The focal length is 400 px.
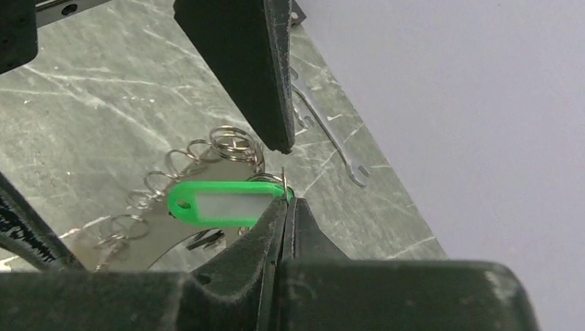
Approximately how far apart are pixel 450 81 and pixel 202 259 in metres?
0.469

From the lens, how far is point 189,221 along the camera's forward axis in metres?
0.159

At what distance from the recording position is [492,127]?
0.613m

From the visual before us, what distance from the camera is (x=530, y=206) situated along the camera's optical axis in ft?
2.022

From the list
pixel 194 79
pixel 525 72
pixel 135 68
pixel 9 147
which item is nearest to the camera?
pixel 9 147

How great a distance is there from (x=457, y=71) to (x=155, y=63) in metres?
0.446

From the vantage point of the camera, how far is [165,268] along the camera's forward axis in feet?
1.236

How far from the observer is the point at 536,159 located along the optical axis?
1.936ft

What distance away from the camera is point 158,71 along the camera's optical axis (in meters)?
0.472

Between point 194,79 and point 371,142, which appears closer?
point 194,79

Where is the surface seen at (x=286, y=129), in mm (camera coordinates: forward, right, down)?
(161, -2, -15)

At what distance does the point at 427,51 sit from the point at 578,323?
49.9cm

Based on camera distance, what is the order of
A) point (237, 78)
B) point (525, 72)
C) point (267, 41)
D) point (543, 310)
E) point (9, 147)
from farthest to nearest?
point (543, 310) → point (525, 72) → point (9, 147) → point (237, 78) → point (267, 41)

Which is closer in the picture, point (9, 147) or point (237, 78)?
point (237, 78)

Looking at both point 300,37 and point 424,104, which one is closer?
point 424,104

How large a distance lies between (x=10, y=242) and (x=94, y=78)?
360 mm

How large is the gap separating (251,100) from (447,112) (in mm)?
557

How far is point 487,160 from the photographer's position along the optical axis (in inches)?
24.91

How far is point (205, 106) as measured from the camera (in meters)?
0.496

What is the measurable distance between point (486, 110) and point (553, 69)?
10.4cm

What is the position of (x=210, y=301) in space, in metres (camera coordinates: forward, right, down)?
(0.043, -0.009, 0.014)

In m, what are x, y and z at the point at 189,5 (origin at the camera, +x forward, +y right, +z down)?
(0.154, -0.040, -0.062)

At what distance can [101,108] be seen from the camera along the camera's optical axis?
0.405 metres
